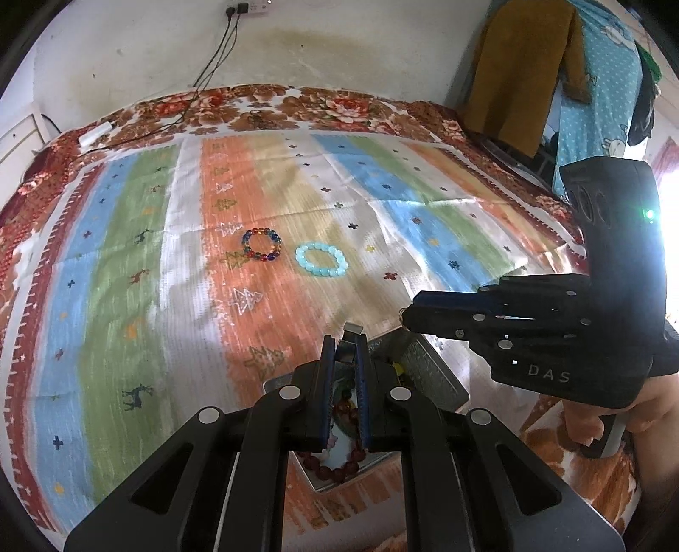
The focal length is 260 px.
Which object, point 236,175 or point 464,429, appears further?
point 236,175

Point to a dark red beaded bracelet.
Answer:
[339,467]

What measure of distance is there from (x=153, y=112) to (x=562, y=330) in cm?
113.7

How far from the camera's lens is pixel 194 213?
0.37m

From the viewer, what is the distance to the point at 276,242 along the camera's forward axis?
1.177 ft

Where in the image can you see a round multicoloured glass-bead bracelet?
[262, 245]

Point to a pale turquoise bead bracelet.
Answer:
[322,260]

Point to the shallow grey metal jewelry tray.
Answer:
(441, 377)

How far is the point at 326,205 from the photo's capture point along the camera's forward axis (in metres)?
0.44

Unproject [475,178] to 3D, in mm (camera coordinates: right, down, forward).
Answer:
(453, -355, 773)

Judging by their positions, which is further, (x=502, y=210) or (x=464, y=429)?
(x=502, y=210)

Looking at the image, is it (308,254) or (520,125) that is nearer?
(308,254)

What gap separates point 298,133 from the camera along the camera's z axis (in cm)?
67.9

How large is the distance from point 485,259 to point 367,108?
2.682 ft

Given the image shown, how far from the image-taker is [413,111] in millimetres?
998

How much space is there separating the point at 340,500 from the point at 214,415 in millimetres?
177

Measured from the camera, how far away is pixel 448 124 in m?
1.01

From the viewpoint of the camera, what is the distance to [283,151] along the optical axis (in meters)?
0.56

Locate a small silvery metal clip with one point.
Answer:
(353, 328)

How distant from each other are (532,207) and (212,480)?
1012 mm

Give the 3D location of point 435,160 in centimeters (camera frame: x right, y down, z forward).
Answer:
(30.9, -40.6, 78.1)

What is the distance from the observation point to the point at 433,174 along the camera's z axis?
2.227 ft
